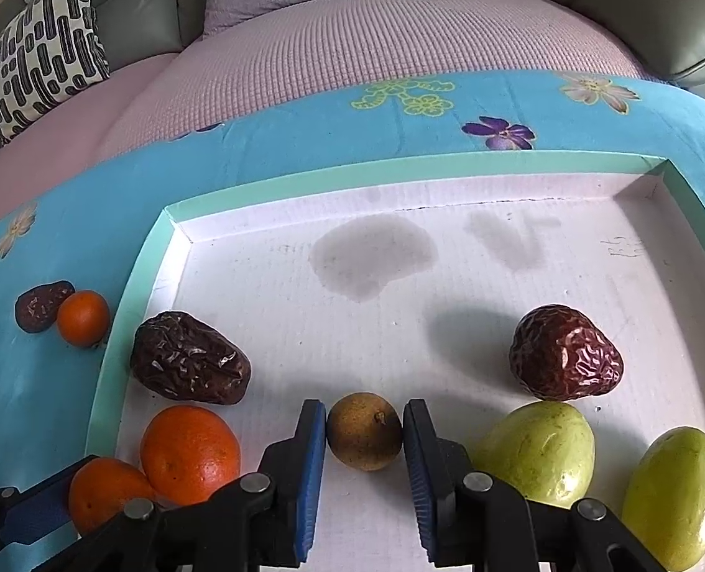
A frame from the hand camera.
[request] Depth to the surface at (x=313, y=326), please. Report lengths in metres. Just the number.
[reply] 0.166
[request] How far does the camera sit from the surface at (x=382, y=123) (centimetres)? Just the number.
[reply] 25.2
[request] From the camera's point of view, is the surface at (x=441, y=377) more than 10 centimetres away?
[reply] Yes
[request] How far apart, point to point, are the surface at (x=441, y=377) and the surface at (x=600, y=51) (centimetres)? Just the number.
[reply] 44.4
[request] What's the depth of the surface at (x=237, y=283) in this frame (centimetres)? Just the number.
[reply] 18.9
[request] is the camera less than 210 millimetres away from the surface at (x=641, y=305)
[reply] Yes
